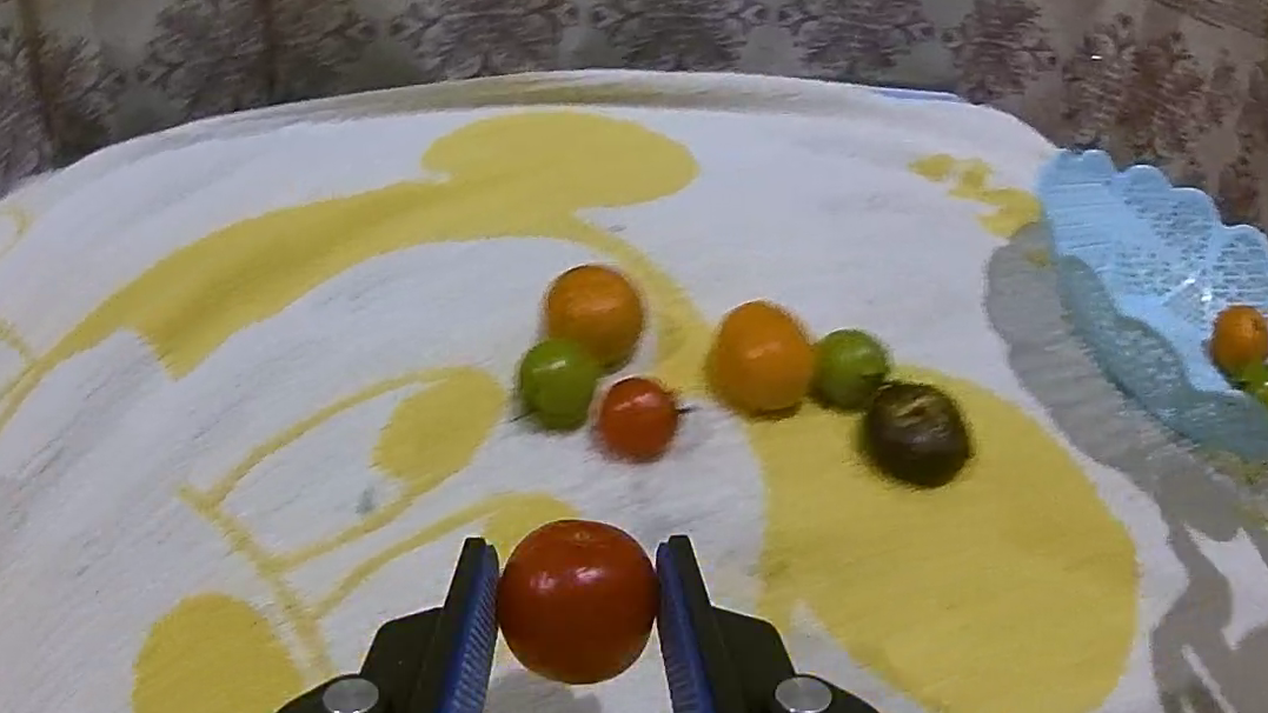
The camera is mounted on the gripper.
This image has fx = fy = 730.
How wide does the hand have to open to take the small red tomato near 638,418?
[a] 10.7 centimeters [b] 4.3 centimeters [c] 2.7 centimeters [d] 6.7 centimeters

c

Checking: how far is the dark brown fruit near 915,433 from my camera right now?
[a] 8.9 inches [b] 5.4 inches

a

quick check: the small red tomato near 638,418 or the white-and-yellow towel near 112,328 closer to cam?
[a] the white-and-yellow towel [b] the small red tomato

b

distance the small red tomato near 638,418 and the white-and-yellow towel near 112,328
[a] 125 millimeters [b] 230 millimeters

b

